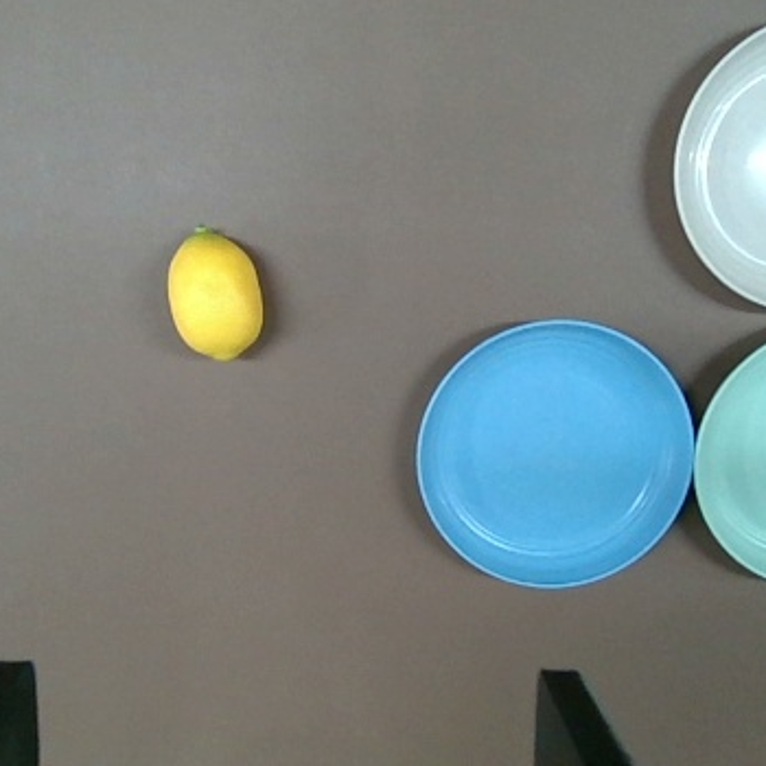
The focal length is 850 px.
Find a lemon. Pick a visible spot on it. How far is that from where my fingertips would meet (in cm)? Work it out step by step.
Where the fingertips would meet: at (288, 711), depth ≈ 16.4 cm
Lemon: at (215, 292), depth ≈ 56.1 cm
Ahead = object depth - fingertip depth = 56.1 - 16.4 = 39.7 cm
Right of the fingertips ≈ -7.3 cm
Down from the fingertips ≈ -12.7 cm
Total distance = √(ahead² + right² + down²) = √(39.7² + (-7.3)² + (-12.7)²) = 42.3 cm
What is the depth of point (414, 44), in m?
0.584
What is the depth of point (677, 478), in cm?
61.3
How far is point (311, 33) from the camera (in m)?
0.585
